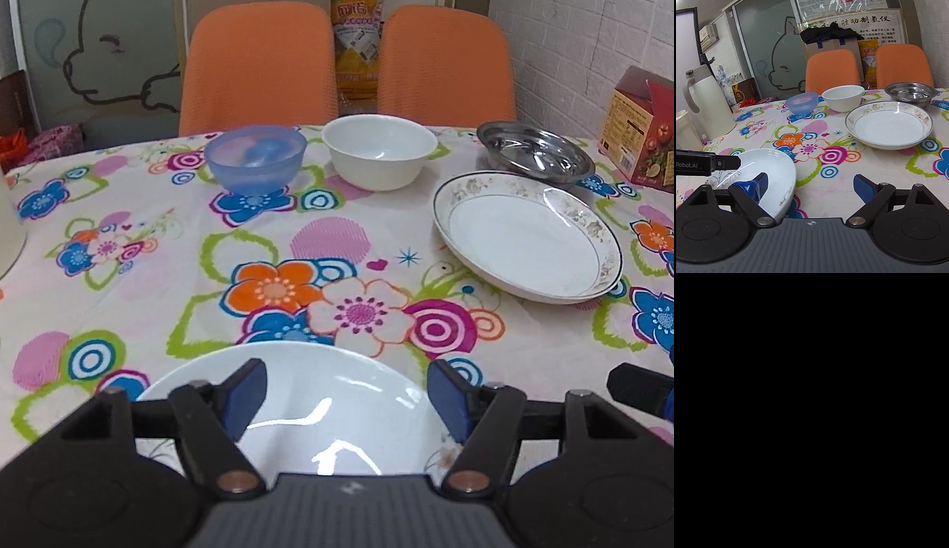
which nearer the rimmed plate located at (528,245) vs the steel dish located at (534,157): the rimmed plate
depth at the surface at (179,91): 1.308 metres
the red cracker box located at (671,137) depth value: 0.385 metres
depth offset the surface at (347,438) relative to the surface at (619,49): -0.414 metres
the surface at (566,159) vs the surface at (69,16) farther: the surface at (69,16)
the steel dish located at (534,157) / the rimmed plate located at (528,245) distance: 0.160 metres
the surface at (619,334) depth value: 0.252 metres
